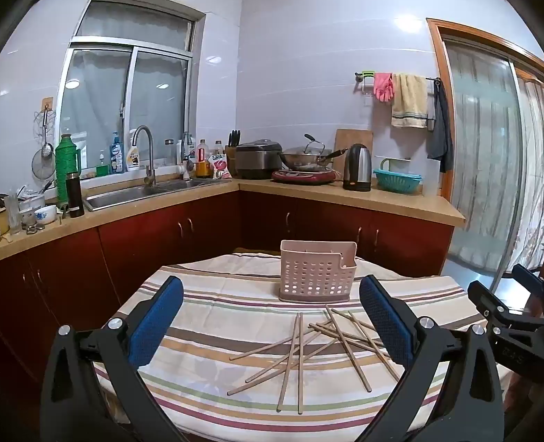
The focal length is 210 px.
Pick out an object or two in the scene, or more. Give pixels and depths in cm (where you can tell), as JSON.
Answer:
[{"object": "sink", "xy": [134, 194]}, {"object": "kettle", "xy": [357, 168], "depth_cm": 93.7}, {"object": "pink perforated holder", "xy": [315, 272], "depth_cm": 47.4}]

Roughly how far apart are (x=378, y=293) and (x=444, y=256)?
2.867ft

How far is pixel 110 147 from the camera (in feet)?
3.21

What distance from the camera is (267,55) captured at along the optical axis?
1.43 m

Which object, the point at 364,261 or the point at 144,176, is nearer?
the point at 364,261

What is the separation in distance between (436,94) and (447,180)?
534 mm

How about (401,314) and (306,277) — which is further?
(306,277)

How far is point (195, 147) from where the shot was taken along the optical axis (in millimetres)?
1394

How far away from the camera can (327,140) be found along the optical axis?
1383 millimetres

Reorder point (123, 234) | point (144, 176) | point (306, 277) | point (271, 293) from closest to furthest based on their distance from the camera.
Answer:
1. point (306, 277)
2. point (271, 293)
3. point (123, 234)
4. point (144, 176)

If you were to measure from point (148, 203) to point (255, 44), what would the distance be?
1731mm

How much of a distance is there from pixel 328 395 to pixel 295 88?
1.73m

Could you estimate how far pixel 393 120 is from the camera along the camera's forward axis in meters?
1.05

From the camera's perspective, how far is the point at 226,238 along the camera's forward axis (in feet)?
3.83

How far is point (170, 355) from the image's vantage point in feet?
1.06

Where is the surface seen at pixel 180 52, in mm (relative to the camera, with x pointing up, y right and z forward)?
(1373, -752, 1221)

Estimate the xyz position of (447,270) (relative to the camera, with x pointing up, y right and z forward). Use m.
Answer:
(-0.407, 1.428, 1.262)

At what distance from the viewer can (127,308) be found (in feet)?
1.38
